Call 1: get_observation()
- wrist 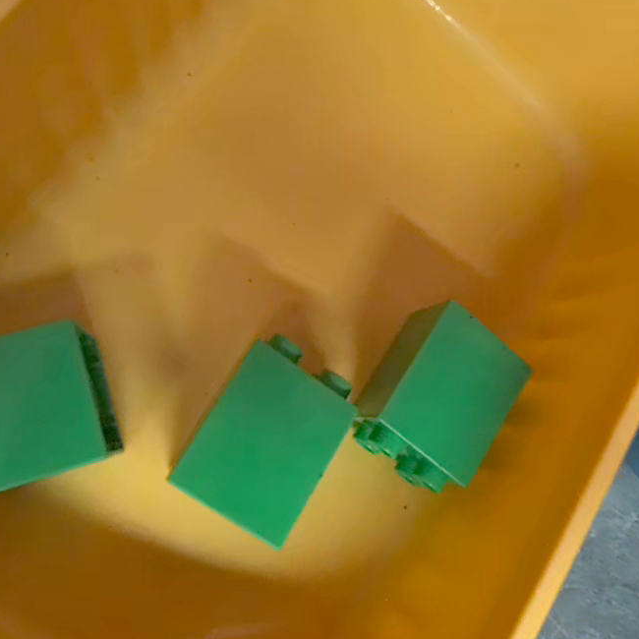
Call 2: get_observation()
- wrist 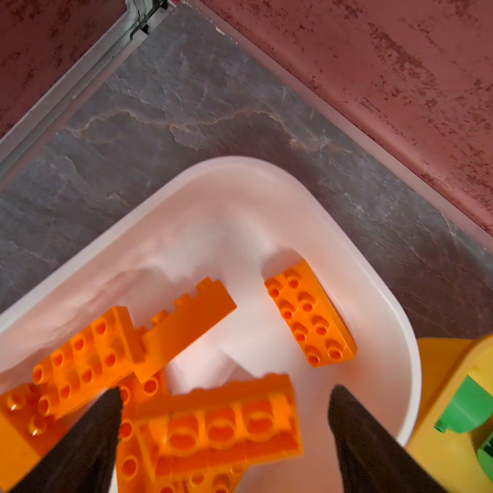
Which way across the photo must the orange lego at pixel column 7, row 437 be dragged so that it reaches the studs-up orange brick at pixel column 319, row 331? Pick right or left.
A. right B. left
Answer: A. right
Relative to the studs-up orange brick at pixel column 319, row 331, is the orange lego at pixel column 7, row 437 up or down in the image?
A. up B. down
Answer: B. down
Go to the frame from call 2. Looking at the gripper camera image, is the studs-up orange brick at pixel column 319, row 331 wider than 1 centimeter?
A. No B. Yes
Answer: B. Yes
